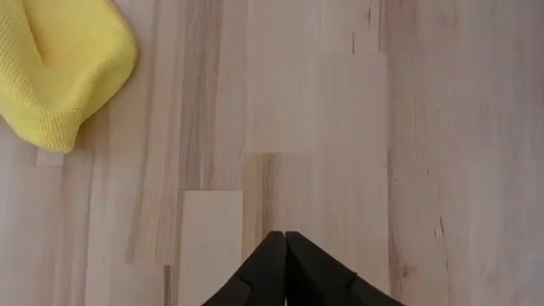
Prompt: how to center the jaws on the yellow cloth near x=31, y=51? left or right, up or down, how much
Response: 16.4 cm to the left; 6.4 cm up

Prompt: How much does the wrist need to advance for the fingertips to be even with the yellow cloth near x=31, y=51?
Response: 15.7 cm

